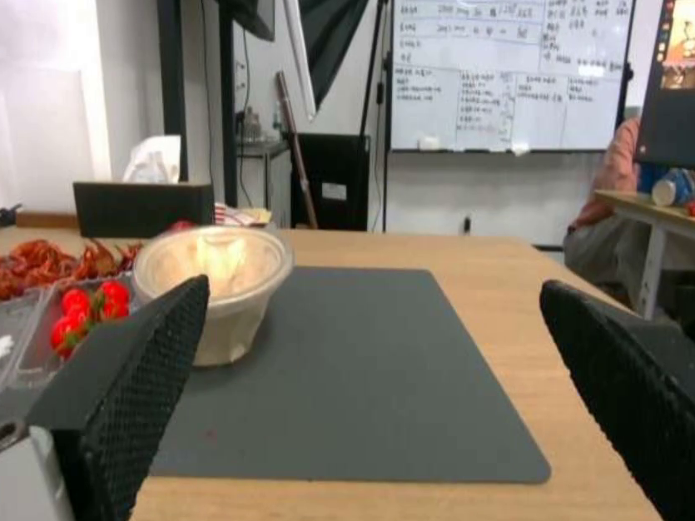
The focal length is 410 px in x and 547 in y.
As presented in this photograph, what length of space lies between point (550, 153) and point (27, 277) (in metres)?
2.873

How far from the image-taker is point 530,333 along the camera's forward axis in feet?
1.469

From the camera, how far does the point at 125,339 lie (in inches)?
3.26

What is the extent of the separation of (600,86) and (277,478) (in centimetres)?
302.7

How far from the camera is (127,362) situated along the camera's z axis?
7.7 cm

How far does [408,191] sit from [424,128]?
0.466 meters

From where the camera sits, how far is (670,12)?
44.76 inches

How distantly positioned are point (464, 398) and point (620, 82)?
9.722 feet

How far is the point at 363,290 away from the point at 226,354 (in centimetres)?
23.6

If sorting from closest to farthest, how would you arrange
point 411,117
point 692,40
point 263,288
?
1. point 263,288
2. point 692,40
3. point 411,117

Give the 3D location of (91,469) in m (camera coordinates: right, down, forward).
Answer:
(-0.042, 0.025, 0.064)

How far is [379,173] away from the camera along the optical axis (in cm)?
288.7

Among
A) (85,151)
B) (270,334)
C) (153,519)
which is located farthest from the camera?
(85,151)

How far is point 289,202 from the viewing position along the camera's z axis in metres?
2.861

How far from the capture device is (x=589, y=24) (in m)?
2.524

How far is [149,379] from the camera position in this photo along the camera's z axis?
8.2 centimetres

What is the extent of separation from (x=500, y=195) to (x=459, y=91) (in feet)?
2.482

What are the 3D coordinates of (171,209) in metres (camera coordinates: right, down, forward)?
(-0.329, -0.071, 0.749)

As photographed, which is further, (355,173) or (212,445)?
(355,173)

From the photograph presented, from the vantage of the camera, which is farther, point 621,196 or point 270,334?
point 621,196

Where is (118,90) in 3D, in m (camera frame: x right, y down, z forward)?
(-0.484, -0.270, 0.844)

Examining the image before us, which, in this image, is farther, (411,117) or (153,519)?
(411,117)

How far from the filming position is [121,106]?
85.1cm
